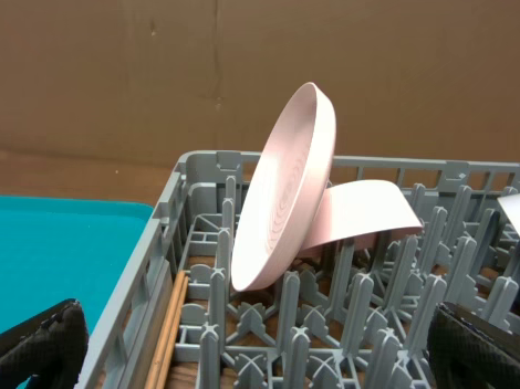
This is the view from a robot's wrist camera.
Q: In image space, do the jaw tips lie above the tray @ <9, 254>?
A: no
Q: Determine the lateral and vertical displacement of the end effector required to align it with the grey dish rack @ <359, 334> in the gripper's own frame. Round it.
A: right by 0.08m, down by 0.14m
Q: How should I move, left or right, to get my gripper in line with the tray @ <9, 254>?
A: left
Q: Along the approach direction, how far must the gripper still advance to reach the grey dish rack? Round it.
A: 0.13m
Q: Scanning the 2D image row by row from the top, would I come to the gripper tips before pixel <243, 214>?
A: no
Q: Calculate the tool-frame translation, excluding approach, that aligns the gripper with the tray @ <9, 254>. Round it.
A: left by 0.28m, down by 0.16m
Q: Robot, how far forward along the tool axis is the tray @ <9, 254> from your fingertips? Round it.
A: 0.26m
